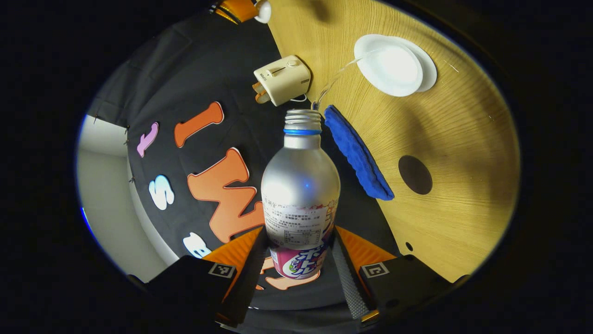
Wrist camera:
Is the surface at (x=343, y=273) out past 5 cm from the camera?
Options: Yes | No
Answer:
Yes
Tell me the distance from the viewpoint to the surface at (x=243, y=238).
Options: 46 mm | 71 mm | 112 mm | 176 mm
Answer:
112 mm
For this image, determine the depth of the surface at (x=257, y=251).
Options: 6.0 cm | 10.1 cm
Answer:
10.1 cm
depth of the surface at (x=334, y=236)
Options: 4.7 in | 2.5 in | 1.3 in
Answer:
4.7 in
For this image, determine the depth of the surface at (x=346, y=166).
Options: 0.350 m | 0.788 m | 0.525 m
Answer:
0.525 m
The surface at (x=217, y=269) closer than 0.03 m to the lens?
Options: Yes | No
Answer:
No
